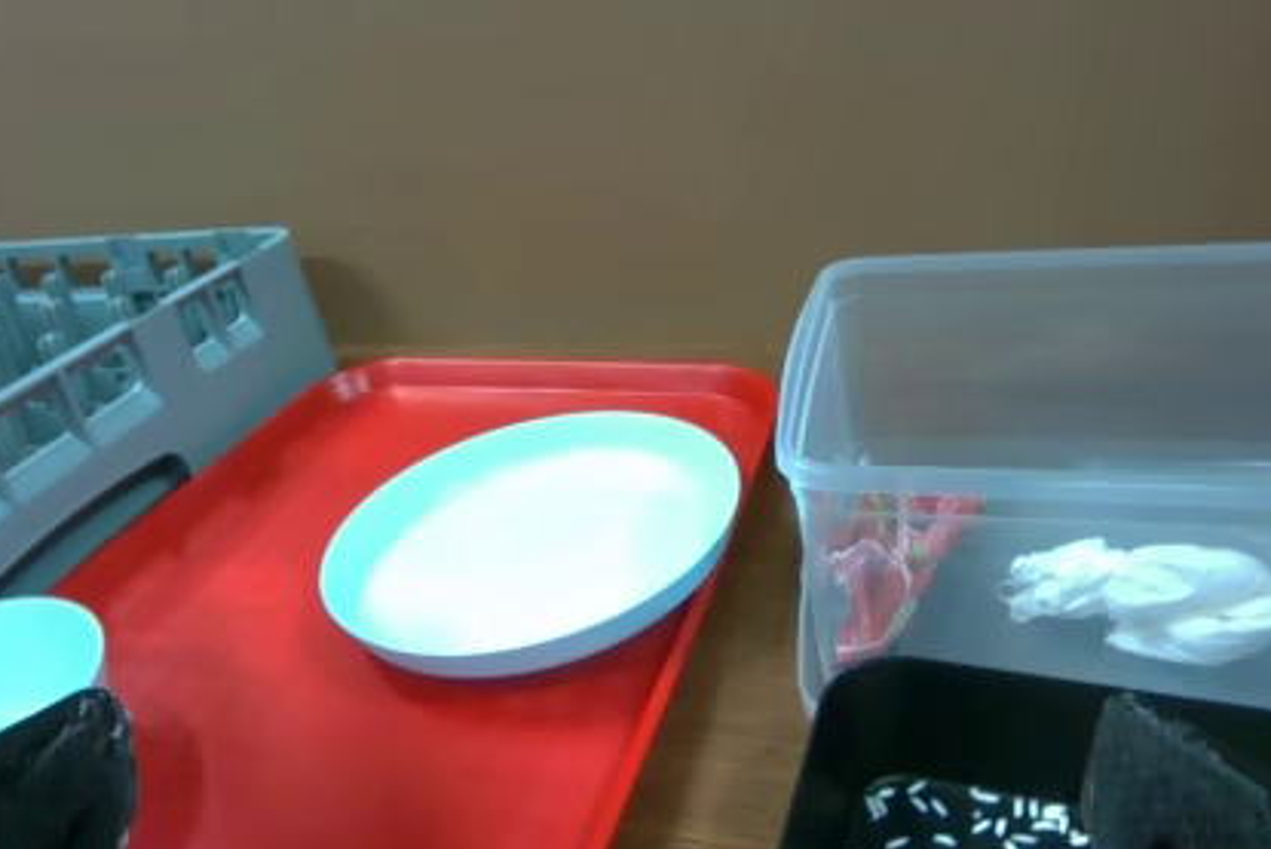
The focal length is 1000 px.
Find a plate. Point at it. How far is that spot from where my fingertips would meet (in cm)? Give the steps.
Where the fingertips would meet: pixel (607, 742), depth ≈ 9.5 cm
Plate: pixel (540, 537), depth ≈ 45.8 cm
Ahead = object depth - fingertip depth = 45.8 - 9.5 = 36.3 cm
Right of the fingertips ≈ -3.1 cm
Down from the fingertips ≈ 3.9 cm
Distance = sqrt(ahead^2 + right^2 + down^2) = sqrt(36.3^2 + (-3.1)^2 + 3.9^2) = 36.6 cm
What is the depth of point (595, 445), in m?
0.516
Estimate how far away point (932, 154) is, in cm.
53.9
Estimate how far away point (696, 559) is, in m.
0.395
